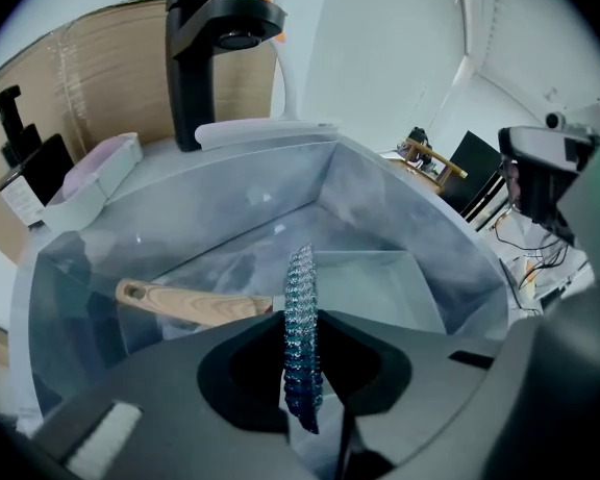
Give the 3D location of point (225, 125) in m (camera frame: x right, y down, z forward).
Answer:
(-0.080, -0.124, 0.137)

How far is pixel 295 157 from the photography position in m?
0.204

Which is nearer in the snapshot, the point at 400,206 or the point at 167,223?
the point at 167,223

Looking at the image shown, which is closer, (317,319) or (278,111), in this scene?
(317,319)

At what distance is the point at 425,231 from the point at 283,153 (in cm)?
23.0

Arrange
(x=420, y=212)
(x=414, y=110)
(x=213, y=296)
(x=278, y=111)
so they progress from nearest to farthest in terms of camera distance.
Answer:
(x=213, y=296) < (x=420, y=212) < (x=278, y=111) < (x=414, y=110)

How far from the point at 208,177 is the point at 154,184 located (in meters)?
0.053

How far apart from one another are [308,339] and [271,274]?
15.3 centimetres

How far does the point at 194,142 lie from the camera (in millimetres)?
132

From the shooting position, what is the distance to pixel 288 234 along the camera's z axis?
0.270 metres

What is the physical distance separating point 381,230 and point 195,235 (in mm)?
289

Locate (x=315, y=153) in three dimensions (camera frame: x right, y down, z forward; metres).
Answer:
(0.024, -0.134, 0.224)

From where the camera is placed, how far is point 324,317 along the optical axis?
0.082m

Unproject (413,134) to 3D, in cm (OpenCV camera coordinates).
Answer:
(153.2, -140.8, 160.7)

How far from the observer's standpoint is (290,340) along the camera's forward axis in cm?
7.7

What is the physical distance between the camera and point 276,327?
0.080 m

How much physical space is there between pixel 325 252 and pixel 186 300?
170mm

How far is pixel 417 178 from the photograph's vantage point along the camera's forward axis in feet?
2.136

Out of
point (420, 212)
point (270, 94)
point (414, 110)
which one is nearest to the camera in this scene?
point (420, 212)

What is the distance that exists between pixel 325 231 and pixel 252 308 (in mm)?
194

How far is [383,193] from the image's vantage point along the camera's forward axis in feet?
0.734

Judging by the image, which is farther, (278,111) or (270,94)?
(278,111)

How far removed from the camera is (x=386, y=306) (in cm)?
21.0
